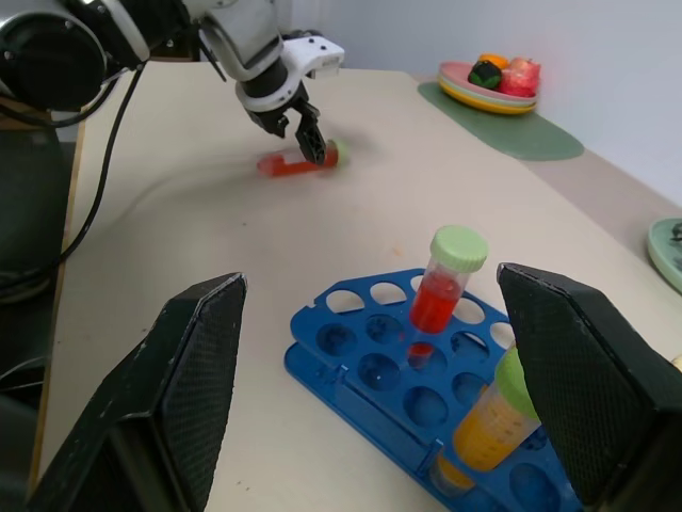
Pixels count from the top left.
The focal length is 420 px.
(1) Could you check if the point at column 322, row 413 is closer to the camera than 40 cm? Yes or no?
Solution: Yes
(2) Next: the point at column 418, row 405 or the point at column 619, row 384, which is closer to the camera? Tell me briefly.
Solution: Going with the point at column 619, row 384.
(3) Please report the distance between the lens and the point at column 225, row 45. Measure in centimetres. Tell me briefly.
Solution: Depth: 36.0 cm.
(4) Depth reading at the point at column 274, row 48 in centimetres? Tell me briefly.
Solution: It's 38.6 cm away.
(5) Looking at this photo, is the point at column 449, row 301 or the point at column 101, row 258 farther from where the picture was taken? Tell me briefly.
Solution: I think the point at column 101, row 258.
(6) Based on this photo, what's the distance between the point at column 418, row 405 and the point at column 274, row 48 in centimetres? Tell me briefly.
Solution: About 32.5 cm.
